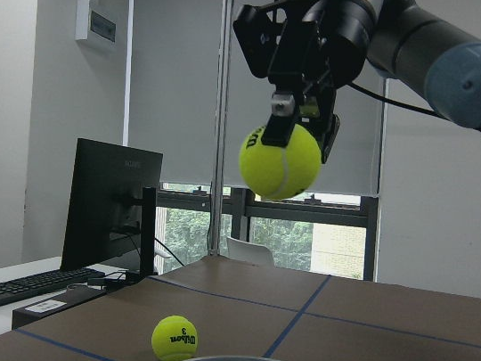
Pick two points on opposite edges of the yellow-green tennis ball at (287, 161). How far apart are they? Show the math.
Actual span ≈ 6.6 cm
Opposite edges: (240, 164), (320, 160)
Span in pixels = √((320 − 240)² + (164 − 160)²) = 80 px
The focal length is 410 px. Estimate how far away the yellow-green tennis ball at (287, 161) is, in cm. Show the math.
Distance = focal length × actual span / span in pixels = 410 × 6.6 / 80 = 33.8 cm
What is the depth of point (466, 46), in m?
0.417
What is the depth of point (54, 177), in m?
2.357
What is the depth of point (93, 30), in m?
2.473
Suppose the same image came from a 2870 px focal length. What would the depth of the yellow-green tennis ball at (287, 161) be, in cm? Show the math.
Distance = focal length × actual span / span in pixels = 2870 × 6.6 / 80 = 236.8 cm
